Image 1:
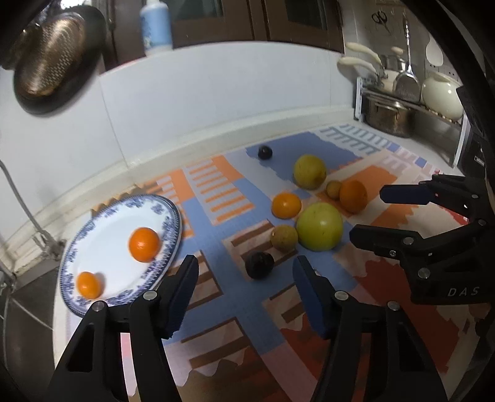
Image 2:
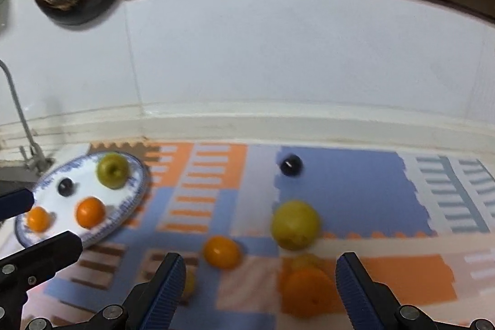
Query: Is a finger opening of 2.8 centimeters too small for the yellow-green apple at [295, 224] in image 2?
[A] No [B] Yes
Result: [B] Yes
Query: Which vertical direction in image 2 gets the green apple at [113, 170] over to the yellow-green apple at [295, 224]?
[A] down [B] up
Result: [A] down
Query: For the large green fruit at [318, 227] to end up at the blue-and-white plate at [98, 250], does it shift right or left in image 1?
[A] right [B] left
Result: [B] left
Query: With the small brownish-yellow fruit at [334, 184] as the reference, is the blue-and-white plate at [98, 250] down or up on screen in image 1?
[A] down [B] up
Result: [A] down
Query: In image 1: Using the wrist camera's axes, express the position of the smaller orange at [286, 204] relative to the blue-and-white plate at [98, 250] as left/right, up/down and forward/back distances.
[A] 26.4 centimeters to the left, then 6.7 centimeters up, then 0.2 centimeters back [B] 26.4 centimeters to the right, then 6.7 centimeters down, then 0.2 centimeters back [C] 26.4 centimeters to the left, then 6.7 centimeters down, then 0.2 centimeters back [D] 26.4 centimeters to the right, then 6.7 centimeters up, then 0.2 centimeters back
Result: [D] 26.4 centimeters to the right, then 6.7 centimeters up, then 0.2 centimeters back
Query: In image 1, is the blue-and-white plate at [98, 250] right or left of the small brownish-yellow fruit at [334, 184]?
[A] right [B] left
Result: [B] left
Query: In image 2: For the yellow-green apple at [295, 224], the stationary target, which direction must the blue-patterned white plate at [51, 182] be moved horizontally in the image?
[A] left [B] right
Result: [B] right
